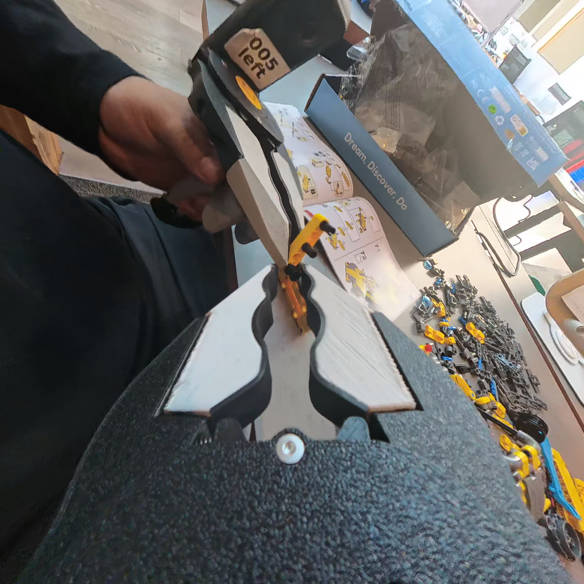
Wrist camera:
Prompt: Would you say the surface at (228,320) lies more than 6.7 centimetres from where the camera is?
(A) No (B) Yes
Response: B

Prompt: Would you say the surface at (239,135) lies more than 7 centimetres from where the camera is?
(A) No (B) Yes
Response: B

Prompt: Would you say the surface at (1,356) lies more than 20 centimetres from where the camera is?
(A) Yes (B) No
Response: B

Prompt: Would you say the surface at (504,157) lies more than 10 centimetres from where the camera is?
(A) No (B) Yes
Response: B

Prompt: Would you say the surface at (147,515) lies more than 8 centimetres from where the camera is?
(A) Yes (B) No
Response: B

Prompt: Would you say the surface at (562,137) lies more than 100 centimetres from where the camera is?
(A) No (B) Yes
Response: B

